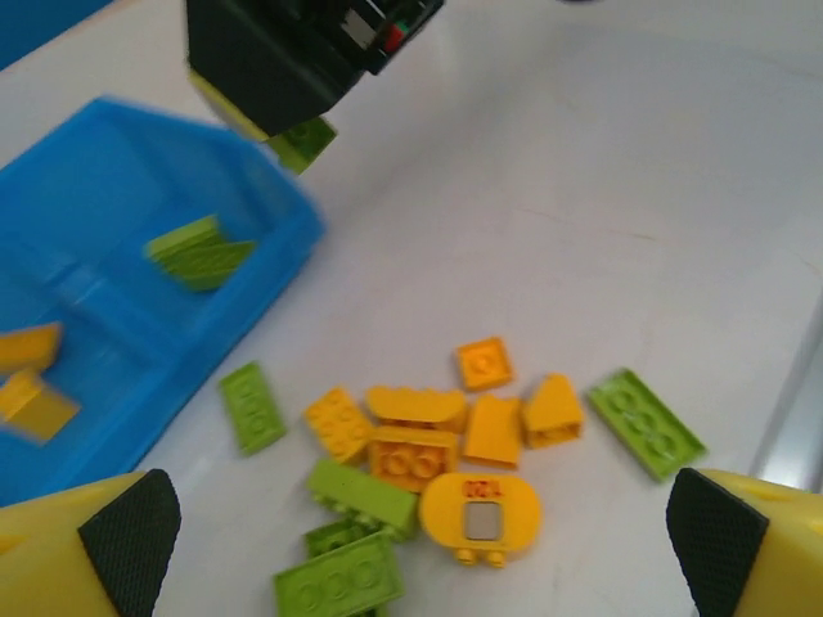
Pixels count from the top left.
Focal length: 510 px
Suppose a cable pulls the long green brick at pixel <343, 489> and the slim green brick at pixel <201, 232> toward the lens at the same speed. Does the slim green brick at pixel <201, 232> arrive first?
no
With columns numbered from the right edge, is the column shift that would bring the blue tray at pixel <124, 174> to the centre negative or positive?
negative
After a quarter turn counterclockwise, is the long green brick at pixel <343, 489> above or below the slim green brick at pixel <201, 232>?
above
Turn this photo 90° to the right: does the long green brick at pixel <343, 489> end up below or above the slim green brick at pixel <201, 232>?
below
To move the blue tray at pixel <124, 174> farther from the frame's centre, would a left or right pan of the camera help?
right
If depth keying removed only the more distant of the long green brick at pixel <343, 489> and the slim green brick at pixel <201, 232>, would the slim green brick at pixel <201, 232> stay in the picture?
no
